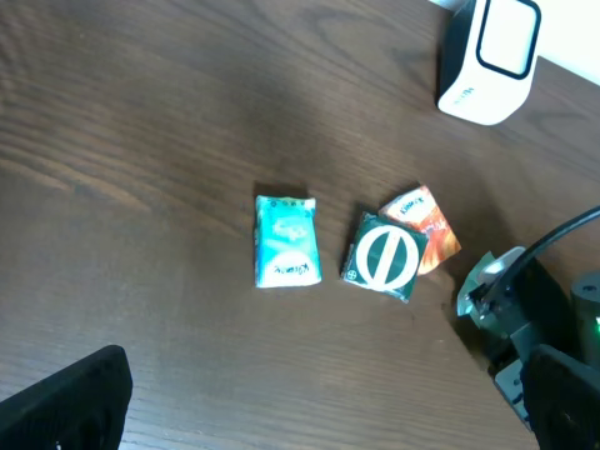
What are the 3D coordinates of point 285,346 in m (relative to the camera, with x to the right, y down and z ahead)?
(-0.012, 0.104, 0.348)

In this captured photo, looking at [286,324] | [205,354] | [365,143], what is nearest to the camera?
[205,354]

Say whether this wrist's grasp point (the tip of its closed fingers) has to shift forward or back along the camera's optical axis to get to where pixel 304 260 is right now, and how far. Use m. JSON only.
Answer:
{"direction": "forward", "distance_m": 0.239}

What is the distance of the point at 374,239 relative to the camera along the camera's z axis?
35.4 centimetres

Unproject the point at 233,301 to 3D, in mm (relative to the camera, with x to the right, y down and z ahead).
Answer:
(-55, 64, 343)

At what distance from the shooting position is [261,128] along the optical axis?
1.268 ft

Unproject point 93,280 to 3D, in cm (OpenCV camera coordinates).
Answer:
(-15.7, 4.2, 31.7)

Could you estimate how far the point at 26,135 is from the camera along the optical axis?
12.83 inches

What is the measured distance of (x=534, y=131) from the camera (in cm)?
49.6

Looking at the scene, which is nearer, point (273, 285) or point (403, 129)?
point (273, 285)

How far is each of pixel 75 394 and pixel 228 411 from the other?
270 mm

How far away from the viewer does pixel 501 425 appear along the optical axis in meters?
0.391

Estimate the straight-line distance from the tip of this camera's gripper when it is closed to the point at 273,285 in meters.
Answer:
0.238

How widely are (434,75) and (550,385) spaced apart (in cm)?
44.9

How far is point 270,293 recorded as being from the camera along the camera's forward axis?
35.4cm

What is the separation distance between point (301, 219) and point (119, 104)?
0.183 metres

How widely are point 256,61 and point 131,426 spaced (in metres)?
0.333

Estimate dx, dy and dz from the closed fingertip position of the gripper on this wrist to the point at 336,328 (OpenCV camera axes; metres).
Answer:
(0.029, 0.059, 0.269)

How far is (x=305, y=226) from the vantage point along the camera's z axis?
0.340 meters

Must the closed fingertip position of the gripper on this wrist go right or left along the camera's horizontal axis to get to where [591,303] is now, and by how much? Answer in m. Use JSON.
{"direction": "right", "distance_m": 0.160}

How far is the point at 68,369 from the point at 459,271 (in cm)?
39.7

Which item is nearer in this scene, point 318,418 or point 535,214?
point 318,418

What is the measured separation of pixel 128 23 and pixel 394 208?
295 millimetres

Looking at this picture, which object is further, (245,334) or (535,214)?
(535,214)

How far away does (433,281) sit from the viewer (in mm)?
404

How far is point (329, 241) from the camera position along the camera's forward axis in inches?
14.97

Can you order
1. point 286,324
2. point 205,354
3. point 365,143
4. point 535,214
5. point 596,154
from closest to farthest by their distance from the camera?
point 205,354 < point 286,324 < point 365,143 < point 535,214 < point 596,154
